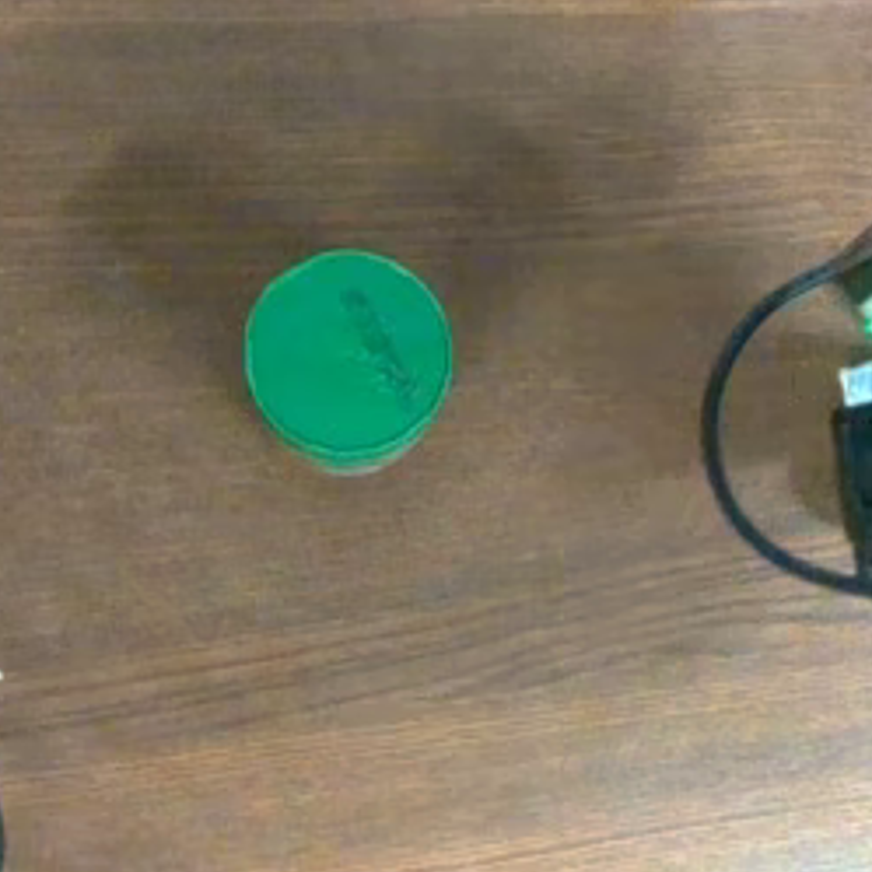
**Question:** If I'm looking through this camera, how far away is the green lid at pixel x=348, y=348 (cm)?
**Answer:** Approximately 36.3 centimeters

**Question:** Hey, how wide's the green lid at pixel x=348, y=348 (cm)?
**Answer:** Approximately 6.4 centimeters

